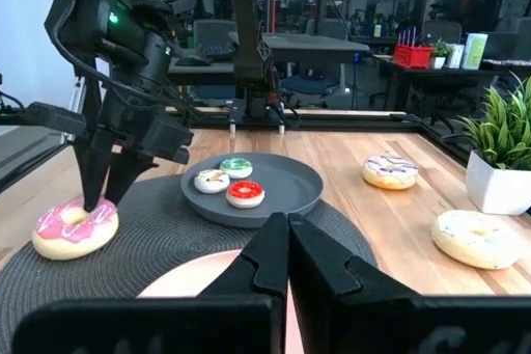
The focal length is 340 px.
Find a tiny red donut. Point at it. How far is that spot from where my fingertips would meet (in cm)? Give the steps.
Where the fingertips would meet: pixel (289, 226), depth: about 10.9 cm
Tiny red donut: pixel (246, 189), depth: about 44.3 cm
Ahead = object depth - fingertip depth = 44.3 - 10.9 = 33.4 cm
Right of the fingertips: about -2.4 cm
Down from the fingertips: about 0.9 cm
Straight-line distance = sqrt(ahead^2 + right^2 + down^2) = sqrt(33.4^2 + (-2.4)^2 + 0.9^2) = 33.5 cm
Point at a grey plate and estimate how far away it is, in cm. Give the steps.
Pixel: (291, 183)
Edge pixels: (183, 190), (322, 190)
Size in the image = 322 - 183 = 139 px
Real size: about 18.7 cm
Distance = focal length * real size / size in the image = 340 * 18.7 / 139 = 45.7 cm
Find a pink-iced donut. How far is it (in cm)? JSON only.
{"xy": [73, 230], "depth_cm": 34.2}
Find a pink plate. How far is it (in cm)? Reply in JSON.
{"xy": [186, 280], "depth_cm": 29.2}
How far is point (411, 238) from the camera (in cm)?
39.5
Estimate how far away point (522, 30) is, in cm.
264.0
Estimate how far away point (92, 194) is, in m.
0.362
